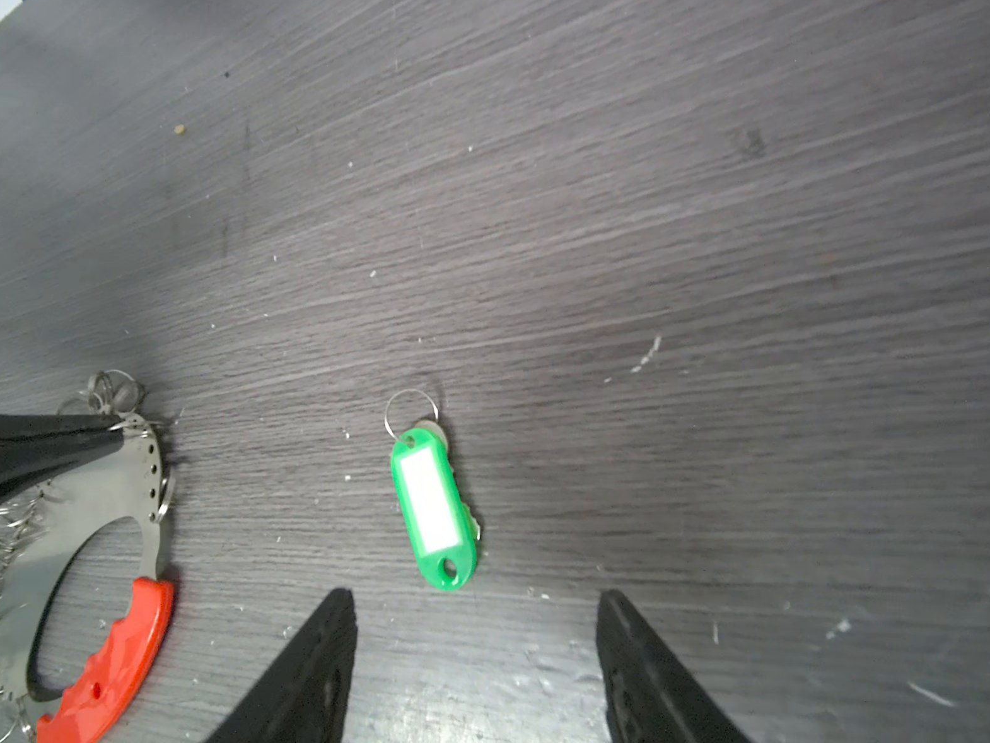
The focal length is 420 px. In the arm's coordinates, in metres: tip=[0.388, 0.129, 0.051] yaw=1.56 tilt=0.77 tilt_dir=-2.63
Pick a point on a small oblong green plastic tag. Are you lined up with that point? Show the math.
Small oblong green plastic tag: at (441, 526)
Where the gripper would land, going straight down: (523, 569)
Offset right in the picture ~ -0.026 m
Offset up in the picture ~ 0.011 m
Picture right, in the arm's axes = (cos(yaw), sin(yaw)) = (cos(1.56), sin(1.56)) = (0.011, 1.000)
Picture up, in the arm's axes = (-sin(yaw), cos(yaw)) = (-1.000, 0.011)
Move = offset right * picture right + offset up * picture up = -0.026 * (0.011, 1.000) + 0.011 * (-1.000, 0.011) = (-0.011, -0.026) m
Goal = tip + move = (0.388, 0.129) + (-0.011, -0.026) = (0.377, 0.103) m
Distance to move = sqrt((-0.011)**2 + (-0.026)**2) = 0.028 m
Lined up (within 0.02 m)? 0.028 >= 0.02, so no
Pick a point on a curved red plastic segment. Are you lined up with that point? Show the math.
Curved red plastic segment: at (96, 699)
Where the gripper would land, going straight down: (523, 569)
Offset right in the picture ~ -0.197 m
Offset up in the picture ~ -0.069 m
Picture right, in the arm's axes = (cos(yaw), sin(yaw)) = (cos(1.56), sin(1.56)) = (0.011, 1.000)
Picture up, in the arm's axes = (-sin(yaw), cos(yaw)) = (-1.000, 0.011)
Move = offset right * picture right + offset up * picture up = -0.197 * (0.011, 1.000) + (-0.069) * (-1.000, 0.011) = (0.067, -0.198) m
Goal = tip + move = (0.388, 0.129) + (0.067, -0.198) = (0.455, -0.069) m
Distance to move = sqrt(0.067**2 + (-0.198)**2) = 0.209 m
Lined up (within 0.02 m)? 0.209 >= 0.02, so no
